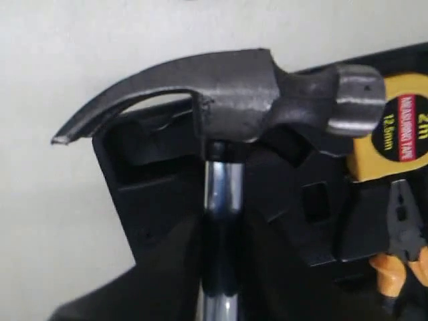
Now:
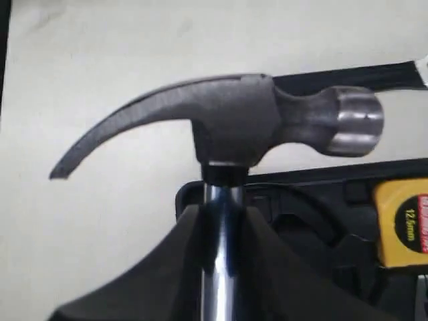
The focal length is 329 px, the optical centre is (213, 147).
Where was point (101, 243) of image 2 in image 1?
[25, 221]
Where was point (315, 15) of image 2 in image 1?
out of view
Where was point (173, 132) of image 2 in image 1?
[88, 71]
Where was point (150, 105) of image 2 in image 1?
moved
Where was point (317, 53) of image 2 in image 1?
out of view
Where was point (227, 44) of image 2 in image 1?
out of view
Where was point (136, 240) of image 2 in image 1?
[69, 211]
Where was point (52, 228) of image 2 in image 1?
out of view
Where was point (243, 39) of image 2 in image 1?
out of view
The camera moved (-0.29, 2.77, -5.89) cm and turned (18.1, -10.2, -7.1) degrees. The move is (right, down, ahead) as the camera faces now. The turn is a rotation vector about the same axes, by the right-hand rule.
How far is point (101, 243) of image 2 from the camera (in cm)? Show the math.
Match in image 1: (25, 221)
Lens distortion: small
Without the rotation = (25, 221) rotated by (-18.1, 10.2, 7.1) degrees = (66, 308)
Disparity in y = 308 - 243 = 65 px
Pixels from centre = 308 - 147 = 161 px
Depth = (focal length * move down - pixels from centre * move ahead) / disparity = (329 * 2.77 - 161 * (-5.89)) / 65 = (911.33 - (-948.29)) / 65 = 1859.62 / 65 = 28.6 cm
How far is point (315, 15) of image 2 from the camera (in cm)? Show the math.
Match in image 1: out of view, so can't triangulate
Depth: about 27.2 cm
